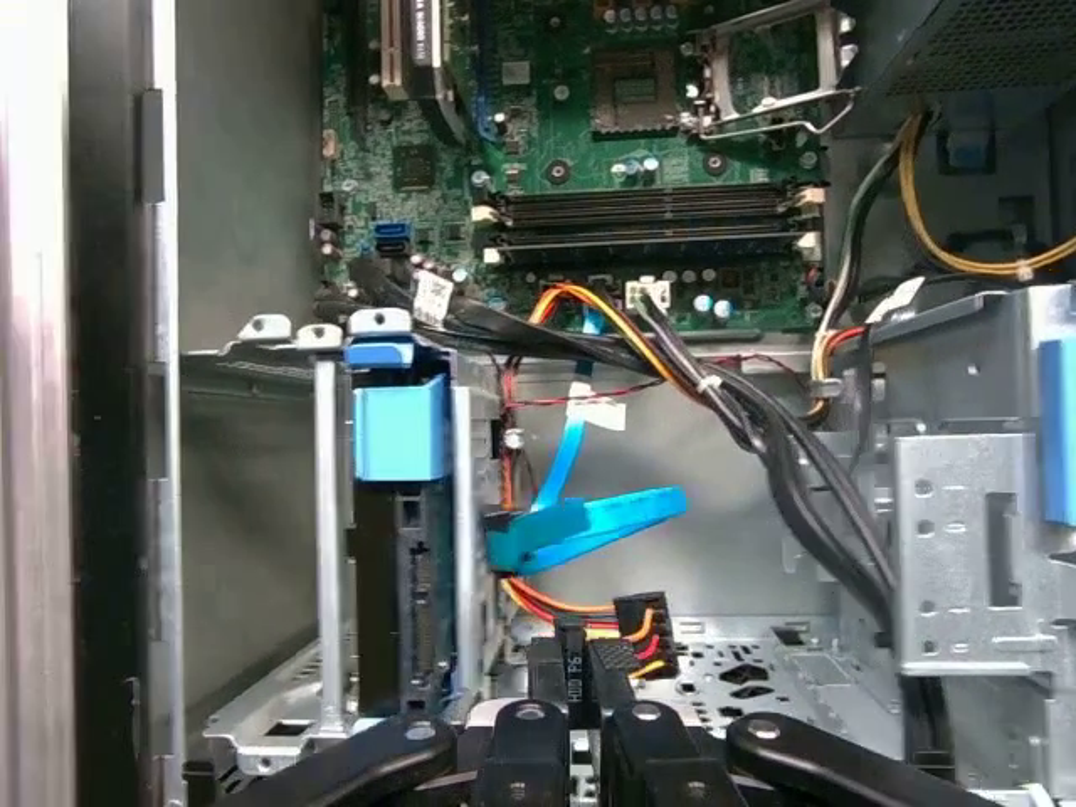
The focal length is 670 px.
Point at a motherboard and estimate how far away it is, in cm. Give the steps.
Location: (516, 147)
Edge pixels: (322, 153), (823, 168)
Span in the image = √((823 − 322)² + (168 − 153)²) = 501 px
Physical span ≈ 24.3 cm
Depth = focal length × physical span / span in the image = 670 × 24.3 / 501 = 32.5 cm
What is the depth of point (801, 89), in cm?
30.8
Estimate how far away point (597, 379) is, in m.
0.28
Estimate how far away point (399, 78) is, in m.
0.32
